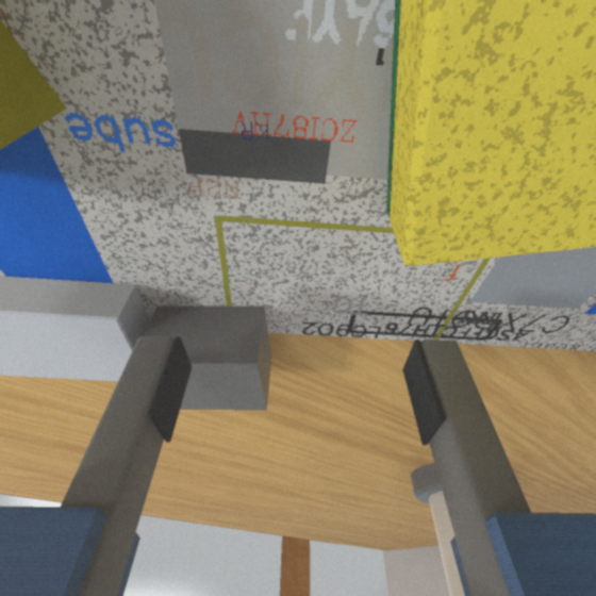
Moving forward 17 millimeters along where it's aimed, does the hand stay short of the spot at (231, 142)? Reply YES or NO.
YES
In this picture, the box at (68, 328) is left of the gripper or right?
left
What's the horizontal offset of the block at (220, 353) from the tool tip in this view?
32 millimeters left
